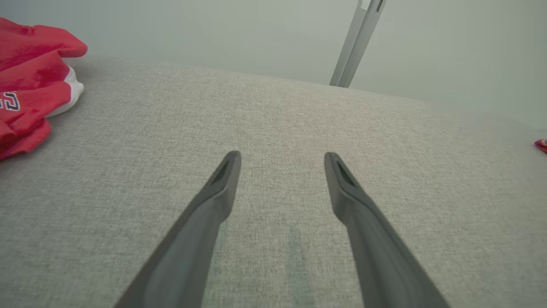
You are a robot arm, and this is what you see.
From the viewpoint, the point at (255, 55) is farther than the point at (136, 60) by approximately 0.306 m.
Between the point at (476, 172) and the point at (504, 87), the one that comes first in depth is the point at (476, 172).
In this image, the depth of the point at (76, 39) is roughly 0.226 m.
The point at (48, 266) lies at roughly 0.101 m from the camera.
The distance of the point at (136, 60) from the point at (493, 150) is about 0.522 m.
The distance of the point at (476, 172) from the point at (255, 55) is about 0.556 m.
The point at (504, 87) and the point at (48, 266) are 1.150 m apart.
